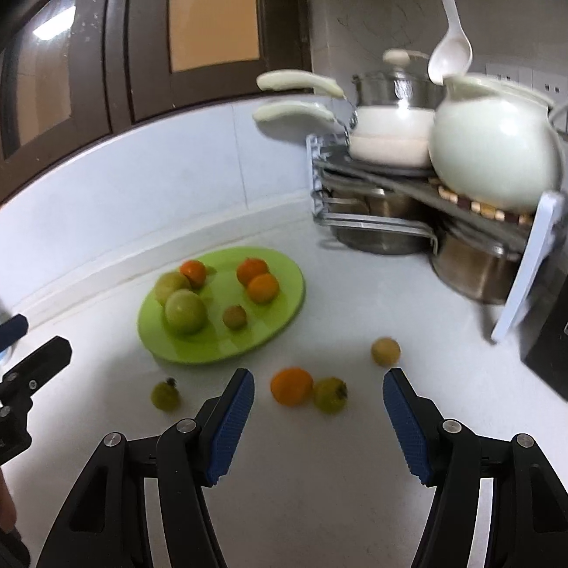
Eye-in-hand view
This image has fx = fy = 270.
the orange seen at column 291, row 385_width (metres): 0.035
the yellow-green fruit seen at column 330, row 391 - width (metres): 0.027
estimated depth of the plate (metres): 0.267
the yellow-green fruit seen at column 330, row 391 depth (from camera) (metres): 0.204
